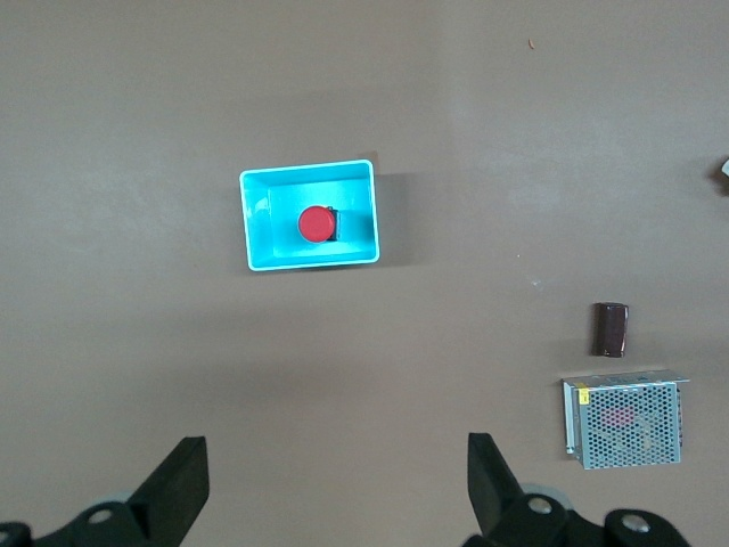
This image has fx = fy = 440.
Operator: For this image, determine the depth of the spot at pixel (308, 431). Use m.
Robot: The depth is 0.572 m.
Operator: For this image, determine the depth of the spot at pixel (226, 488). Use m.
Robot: The depth is 0.589 m.
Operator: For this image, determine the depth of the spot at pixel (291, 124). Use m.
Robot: The depth is 0.534 m.
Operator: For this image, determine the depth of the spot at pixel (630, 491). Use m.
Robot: The depth is 0.550 m.
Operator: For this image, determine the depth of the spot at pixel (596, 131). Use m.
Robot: The depth is 0.510 m.
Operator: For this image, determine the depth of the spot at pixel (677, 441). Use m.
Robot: The depth is 0.504 m.
